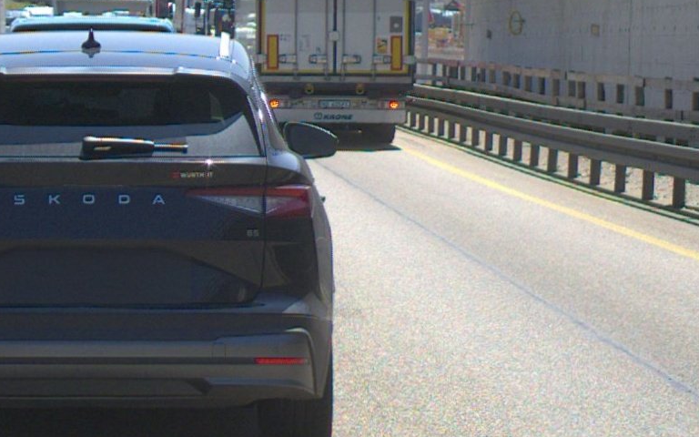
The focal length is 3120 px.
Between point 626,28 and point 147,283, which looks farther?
point 626,28

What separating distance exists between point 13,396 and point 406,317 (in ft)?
25.1

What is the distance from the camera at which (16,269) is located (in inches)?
423

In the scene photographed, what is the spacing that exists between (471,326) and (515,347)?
1.23 m

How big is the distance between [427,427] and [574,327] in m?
4.95

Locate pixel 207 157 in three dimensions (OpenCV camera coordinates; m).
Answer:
(-0.49, -0.20, 10.68)

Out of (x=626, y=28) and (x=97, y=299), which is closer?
(x=97, y=299)

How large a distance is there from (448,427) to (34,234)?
280 centimetres

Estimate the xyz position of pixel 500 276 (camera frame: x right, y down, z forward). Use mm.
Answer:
(1034, 396, 21604)

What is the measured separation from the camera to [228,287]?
422 inches

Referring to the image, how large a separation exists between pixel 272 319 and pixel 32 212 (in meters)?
0.90

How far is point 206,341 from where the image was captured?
10.7m

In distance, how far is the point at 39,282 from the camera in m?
10.7

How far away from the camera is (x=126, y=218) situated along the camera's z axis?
34.9 feet

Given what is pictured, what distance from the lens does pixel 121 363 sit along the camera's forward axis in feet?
34.8

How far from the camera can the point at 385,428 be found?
12840 mm

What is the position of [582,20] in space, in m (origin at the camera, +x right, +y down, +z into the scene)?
(5.31, -4.49, 71.55)

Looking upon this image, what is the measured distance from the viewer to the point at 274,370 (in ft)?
35.1

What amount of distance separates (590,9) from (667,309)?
51.3 m

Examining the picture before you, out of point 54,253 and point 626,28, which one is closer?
point 54,253

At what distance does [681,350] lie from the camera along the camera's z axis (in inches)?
650
